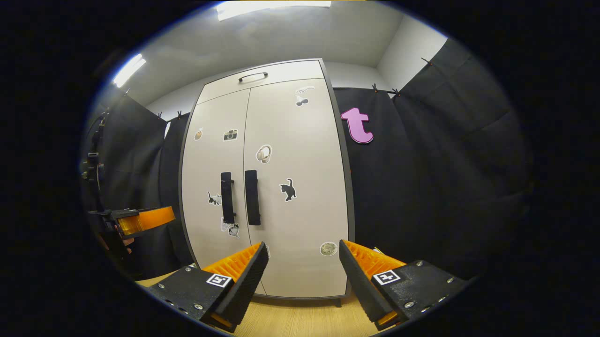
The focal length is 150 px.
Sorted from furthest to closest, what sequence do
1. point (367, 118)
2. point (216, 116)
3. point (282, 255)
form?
point (367, 118) → point (216, 116) → point (282, 255)

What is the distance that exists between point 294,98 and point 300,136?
14.7cm

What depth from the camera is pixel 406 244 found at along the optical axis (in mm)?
632

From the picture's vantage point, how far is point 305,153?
1.188 ft

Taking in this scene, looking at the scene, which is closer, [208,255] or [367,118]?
[208,255]

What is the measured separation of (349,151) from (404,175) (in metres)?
0.370

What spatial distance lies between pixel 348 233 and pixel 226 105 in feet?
1.912

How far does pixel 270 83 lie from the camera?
426 millimetres

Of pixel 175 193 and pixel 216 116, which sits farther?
pixel 175 193

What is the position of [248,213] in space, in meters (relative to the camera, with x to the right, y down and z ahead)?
(-0.121, 0.108, 0.316)

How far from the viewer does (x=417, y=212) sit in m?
0.655

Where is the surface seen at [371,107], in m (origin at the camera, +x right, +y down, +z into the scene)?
(0.468, -0.488, 0.836)

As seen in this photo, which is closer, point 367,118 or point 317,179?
point 317,179

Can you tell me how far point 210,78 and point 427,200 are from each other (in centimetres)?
239.3

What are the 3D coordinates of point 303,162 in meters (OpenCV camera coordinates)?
(0.006, -0.027, 0.359)

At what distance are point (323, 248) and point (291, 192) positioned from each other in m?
0.179

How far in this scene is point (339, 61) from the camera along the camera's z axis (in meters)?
1.364

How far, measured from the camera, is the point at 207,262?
33.2cm

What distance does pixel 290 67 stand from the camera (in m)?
0.437

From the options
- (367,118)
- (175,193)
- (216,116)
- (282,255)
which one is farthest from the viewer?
(367,118)

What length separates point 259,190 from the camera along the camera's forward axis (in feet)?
1.168

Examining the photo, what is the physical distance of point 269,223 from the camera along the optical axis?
0.339m

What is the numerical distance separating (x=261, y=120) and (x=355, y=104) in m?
0.743
